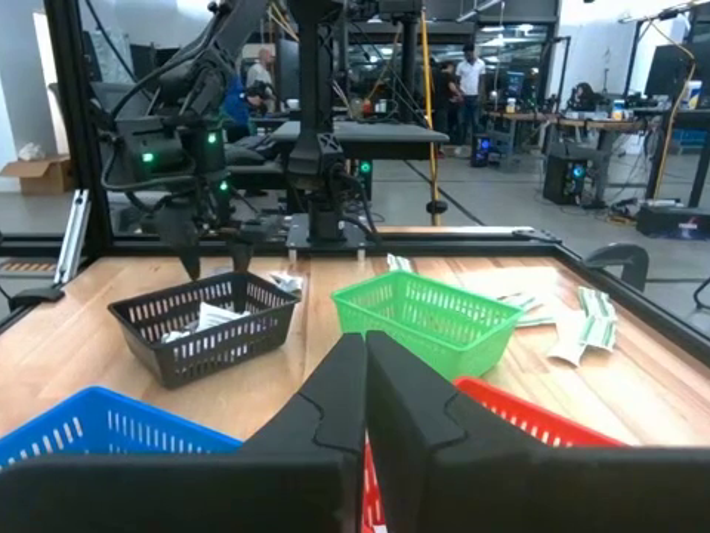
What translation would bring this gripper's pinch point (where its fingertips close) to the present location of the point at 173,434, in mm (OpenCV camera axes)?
(-116, 85, 181)

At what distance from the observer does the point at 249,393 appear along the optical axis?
41.5 centimetres

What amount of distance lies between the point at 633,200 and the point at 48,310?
3.985m

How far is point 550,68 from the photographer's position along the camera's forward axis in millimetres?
3981

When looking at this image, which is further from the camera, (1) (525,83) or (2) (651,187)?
(1) (525,83)

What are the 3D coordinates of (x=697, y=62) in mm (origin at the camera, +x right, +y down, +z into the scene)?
(2355, -1403, 3446)

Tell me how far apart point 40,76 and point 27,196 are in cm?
109.2

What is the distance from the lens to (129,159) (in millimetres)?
485

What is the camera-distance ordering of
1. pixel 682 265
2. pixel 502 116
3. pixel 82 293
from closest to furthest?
pixel 82 293 < pixel 682 265 < pixel 502 116

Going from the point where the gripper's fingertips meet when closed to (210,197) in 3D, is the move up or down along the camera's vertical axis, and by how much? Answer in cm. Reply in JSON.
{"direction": "up", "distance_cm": 9.8}

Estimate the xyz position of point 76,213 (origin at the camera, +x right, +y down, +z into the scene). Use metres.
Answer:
(-0.424, -0.080, 0.702)

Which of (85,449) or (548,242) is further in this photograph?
(548,242)

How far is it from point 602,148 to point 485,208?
0.999 m

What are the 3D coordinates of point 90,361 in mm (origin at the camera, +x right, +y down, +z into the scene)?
(-261, 94, 457)

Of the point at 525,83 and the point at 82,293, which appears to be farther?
the point at 525,83

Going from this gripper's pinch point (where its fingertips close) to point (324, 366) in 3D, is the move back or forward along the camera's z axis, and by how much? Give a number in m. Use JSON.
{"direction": "back", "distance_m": 0.026}

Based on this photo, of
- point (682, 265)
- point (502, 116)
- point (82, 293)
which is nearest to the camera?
point (82, 293)

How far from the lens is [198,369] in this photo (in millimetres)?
423

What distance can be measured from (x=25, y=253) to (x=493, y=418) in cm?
87.2

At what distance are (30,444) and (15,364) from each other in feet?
0.716

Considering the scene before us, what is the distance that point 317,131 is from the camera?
694mm

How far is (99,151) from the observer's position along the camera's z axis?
0.726 meters

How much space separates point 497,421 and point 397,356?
2.6 centimetres

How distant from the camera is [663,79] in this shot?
3.548 metres

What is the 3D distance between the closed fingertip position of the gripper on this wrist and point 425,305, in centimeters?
43.6

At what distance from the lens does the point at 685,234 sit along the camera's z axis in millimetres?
3394

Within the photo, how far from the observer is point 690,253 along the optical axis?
3226 mm
